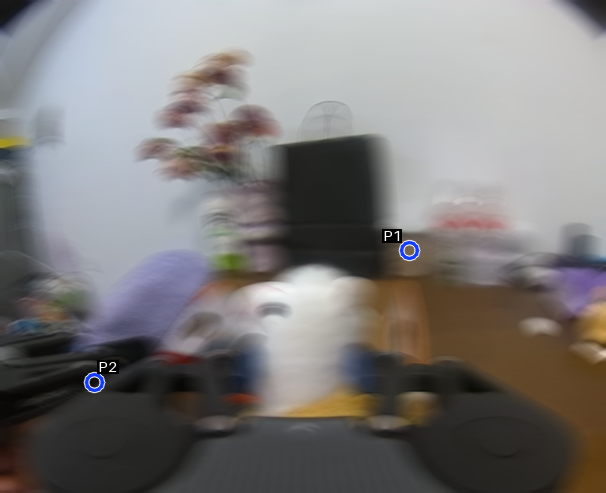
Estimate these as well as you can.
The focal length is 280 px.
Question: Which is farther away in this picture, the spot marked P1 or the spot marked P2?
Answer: The spot marked P1

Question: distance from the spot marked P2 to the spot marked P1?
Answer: 619 millimeters

